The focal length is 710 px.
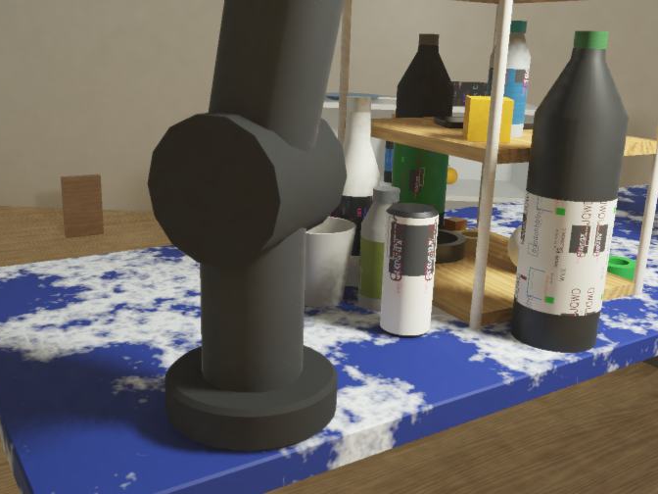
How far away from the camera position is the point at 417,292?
2.364ft

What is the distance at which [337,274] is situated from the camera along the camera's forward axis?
80.9 centimetres

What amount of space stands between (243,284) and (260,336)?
0.042m

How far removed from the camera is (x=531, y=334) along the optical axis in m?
0.725

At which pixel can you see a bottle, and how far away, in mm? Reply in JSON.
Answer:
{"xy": [570, 203], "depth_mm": 675}

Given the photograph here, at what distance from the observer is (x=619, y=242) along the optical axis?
44.98 inches

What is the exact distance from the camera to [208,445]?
52.4cm

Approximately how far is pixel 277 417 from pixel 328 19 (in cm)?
28.1

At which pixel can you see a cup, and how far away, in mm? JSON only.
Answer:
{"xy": [327, 261], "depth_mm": 795}

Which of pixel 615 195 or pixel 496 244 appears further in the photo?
pixel 496 244

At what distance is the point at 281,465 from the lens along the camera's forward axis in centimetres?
52.4

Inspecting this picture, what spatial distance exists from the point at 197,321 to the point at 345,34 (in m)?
0.429

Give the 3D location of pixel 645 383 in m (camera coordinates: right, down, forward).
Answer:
(1.028, 0.443, 2.300)

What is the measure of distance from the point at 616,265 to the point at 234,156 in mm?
665

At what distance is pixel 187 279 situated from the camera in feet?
2.934

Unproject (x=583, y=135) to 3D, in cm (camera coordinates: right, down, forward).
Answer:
(23.5, -10.3, 65.7)

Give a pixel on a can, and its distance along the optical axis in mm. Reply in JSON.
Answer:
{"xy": [408, 270], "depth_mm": 713}

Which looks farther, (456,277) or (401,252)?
(456,277)

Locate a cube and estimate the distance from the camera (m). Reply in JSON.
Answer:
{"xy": [480, 119], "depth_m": 0.772}

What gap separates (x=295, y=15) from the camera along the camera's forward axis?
1.498 ft

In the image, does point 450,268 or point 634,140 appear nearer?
point 634,140
